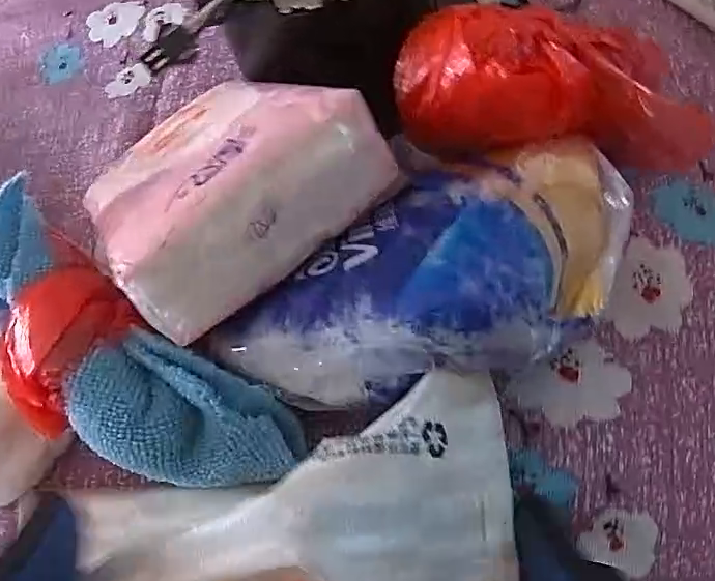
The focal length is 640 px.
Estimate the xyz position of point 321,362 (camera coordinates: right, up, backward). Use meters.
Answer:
(-0.006, -0.013, -0.116)

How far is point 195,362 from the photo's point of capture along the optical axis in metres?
0.117

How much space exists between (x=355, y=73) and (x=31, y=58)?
16.7cm

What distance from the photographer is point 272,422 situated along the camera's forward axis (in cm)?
11.9

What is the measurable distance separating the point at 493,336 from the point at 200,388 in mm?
54

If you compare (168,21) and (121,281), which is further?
(168,21)

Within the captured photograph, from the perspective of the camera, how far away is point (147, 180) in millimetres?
124

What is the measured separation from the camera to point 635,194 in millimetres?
148

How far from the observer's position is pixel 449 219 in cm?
11.8

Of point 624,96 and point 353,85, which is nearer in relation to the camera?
point 624,96

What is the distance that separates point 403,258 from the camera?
11.7cm

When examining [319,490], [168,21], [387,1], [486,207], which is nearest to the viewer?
[319,490]

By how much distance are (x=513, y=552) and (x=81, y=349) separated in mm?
88

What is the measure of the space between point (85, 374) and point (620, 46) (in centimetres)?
13.5

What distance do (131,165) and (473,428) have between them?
0.300 feet

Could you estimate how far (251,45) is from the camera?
0.487 ft

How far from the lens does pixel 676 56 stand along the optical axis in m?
0.167

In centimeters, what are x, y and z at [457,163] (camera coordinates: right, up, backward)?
(2.1, 2.6, -13.0)

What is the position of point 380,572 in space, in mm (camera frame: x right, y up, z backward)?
(4, -43, -91)

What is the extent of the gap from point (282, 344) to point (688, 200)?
0.351ft

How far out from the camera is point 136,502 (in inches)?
4.80

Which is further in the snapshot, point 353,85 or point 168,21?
point 168,21

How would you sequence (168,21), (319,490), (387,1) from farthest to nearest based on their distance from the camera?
(168,21), (387,1), (319,490)
